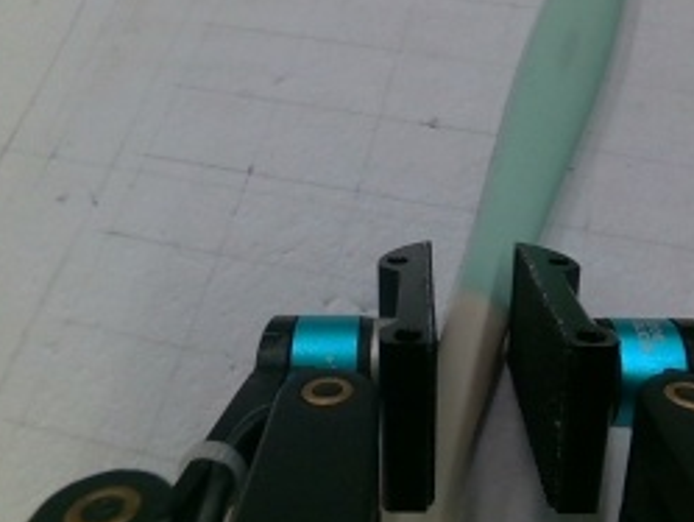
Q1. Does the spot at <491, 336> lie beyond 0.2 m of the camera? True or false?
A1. False

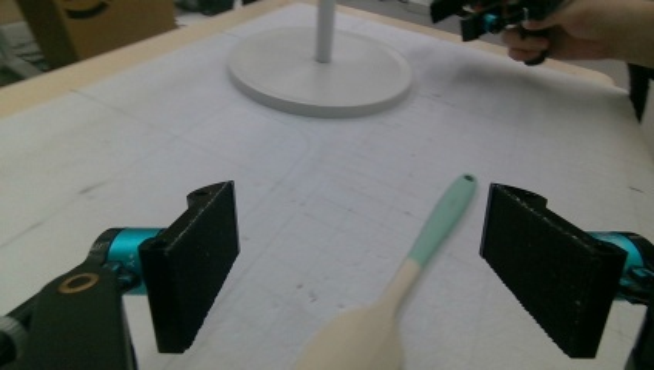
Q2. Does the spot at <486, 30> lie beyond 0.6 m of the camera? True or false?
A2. False

